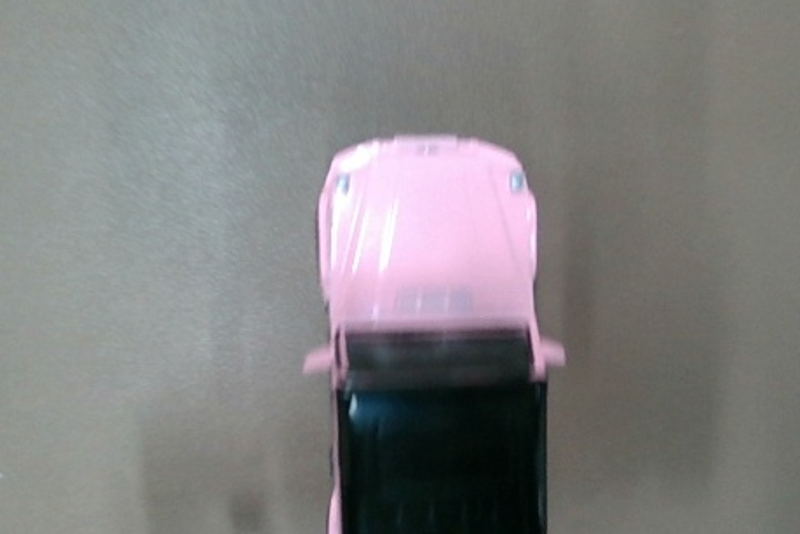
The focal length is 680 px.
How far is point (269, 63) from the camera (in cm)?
17.0
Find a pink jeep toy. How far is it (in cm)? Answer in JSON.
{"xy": [434, 358], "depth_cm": 12.6}
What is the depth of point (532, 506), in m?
0.126
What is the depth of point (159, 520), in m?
0.180
